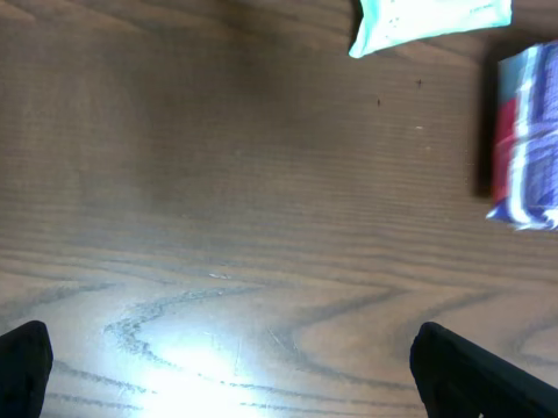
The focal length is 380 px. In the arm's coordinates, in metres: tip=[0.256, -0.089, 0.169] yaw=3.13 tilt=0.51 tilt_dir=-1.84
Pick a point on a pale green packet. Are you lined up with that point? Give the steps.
Pale green packet: at (399, 21)
Going straight down, the gripper lands at: (193, 264)
Offset right in the picture ≈ 0.155 m
Offset up in the picture ≈ 0.188 m
Picture right, in the arm's axes = (cos(yaw), sin(yaw)) = (cos(3.13), sin(3.13)) = (-1.000, 0.012)
Picture up, in the arm's axes = (-sin(yaw), cos(yaw)) = (-0.012, -1.000)
Move = offset right × picture right + offset up × picture up = 0.155 × (-1.000, 0.012) + 0.188 × (-0.012, -1.000) = (-0.157, -0.186) m
New position = tip + move = (0.256, -0.089) + (-0.157, -0.186) = (0.099, -0.275) m
Length of the move = √((-0.157)² + (-0.186)²) = 0.243 m
Lined up (within 0.02 m)? 0.243 ≥ 0.02, so no
